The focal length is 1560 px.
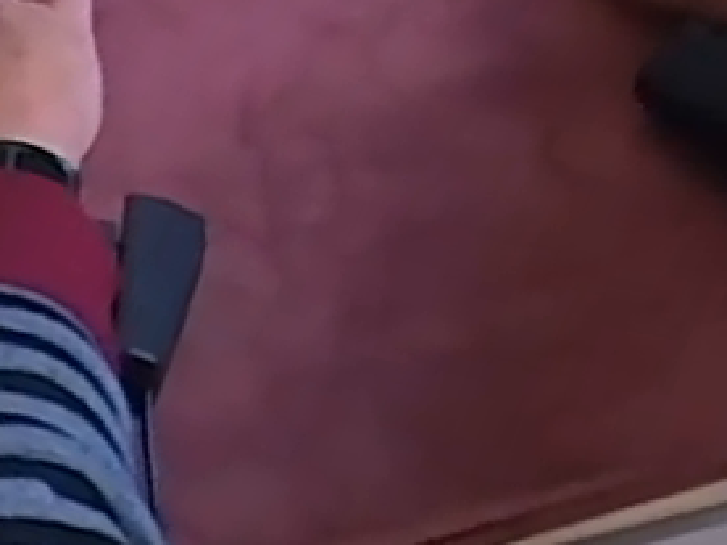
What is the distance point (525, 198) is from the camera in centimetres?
57.0

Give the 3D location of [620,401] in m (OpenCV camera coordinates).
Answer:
(0.087, 0.044, 0.532)

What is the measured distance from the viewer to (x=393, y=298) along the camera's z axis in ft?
1.764

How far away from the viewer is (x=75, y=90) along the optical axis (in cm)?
54.6

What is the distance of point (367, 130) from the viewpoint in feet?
1.905

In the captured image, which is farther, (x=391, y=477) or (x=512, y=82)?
(x=512, y=82)

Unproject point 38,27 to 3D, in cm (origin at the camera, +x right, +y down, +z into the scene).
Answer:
(-11.7, -8.8, 55.6)

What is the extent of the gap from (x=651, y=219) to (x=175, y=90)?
0.182 meters

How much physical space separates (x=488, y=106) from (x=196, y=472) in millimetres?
187

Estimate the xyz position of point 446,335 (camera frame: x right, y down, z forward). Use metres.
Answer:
(0.028, 0.022, 0.535)

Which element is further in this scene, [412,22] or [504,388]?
[412,22]

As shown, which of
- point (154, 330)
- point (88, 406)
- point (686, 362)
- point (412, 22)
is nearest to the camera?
point (88, 406)

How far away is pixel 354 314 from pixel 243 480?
0.077 metres

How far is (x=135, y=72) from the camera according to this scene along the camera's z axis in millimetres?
579

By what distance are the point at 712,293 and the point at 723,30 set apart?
0.100m

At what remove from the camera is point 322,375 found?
0.514m

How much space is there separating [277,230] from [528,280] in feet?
0.296

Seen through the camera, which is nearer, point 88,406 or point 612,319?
point 88,406

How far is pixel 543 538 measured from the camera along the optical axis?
0.503m

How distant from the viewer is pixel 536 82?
1.940 feet

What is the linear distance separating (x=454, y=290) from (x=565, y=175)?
6.7 centimetres

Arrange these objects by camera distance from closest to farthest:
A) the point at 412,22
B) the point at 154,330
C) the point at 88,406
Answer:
the point at 88,406 → the point at 154,330 → the point at 412,22

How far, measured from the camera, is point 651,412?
1.744 ft
